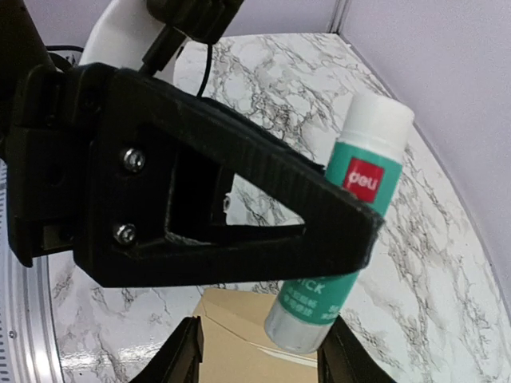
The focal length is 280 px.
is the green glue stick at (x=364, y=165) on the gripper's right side yes
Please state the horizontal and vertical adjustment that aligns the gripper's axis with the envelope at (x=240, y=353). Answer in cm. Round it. left by 1 centimetre, then down by 21 centimetres
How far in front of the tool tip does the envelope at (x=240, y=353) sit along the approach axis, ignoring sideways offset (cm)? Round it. 11 centimetres
